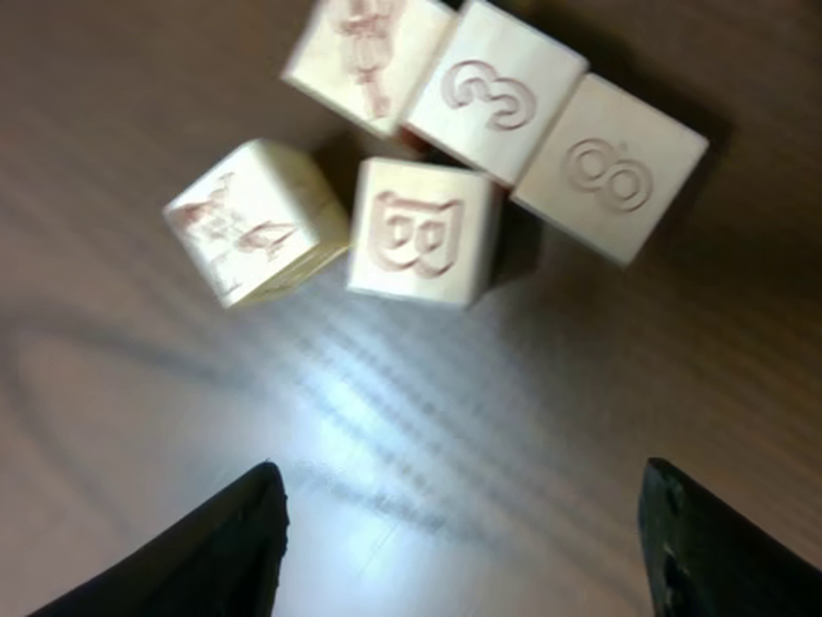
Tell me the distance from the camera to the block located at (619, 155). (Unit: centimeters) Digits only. 11.6
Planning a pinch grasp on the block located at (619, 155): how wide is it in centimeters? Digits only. 2.9
